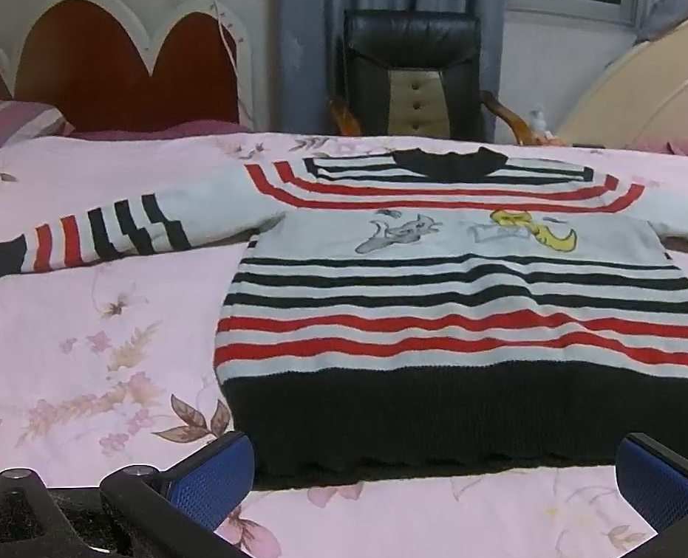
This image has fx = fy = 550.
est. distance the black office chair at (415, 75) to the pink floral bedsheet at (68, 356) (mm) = 1508
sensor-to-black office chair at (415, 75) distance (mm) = 1681
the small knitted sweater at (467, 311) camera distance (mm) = 441
